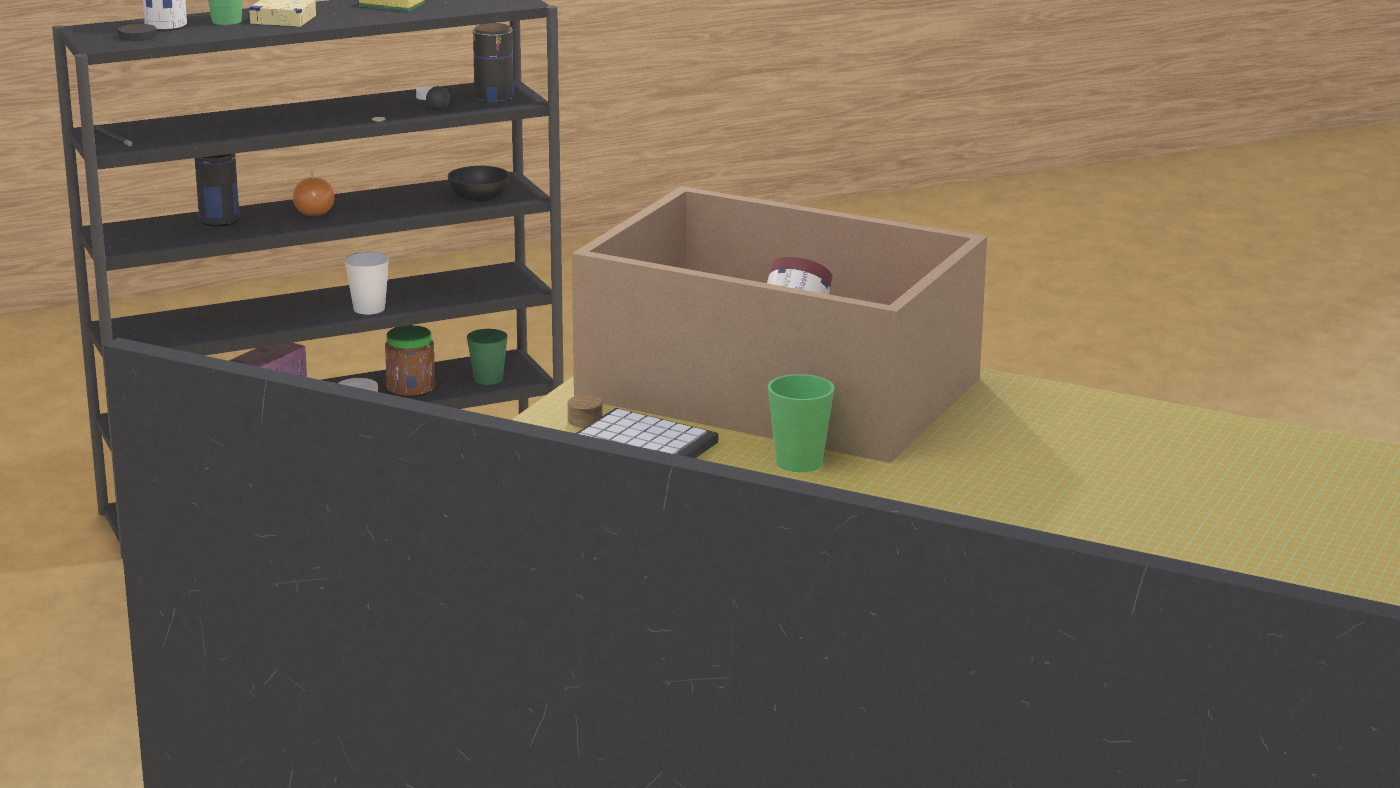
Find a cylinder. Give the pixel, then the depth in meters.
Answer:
(583, 410), 2.748 meters

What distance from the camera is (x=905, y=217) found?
585.8 centimetres

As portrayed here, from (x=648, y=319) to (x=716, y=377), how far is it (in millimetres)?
97

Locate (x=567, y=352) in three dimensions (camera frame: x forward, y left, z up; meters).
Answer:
(5.086, 0.264, 0.083)

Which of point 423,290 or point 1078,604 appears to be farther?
point 423,290

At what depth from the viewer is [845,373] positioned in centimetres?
266.3

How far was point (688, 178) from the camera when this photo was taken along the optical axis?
579.2cm

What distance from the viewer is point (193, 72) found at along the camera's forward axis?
17.172ft

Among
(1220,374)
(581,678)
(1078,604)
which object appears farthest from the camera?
(1220,374)

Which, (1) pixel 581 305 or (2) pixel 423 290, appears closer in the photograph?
(1) pixel 581 305

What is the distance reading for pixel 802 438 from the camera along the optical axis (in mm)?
2633

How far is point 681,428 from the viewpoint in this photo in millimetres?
2714

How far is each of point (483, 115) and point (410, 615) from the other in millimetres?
2231

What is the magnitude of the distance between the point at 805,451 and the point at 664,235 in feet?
1.34

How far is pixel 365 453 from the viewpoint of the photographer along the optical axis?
2043mm

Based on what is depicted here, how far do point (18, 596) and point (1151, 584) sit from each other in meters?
2.74

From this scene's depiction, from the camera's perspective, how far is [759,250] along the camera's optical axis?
2.95 metres

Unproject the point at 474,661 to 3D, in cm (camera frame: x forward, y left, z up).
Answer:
(206.8, 18.3, -21.6)
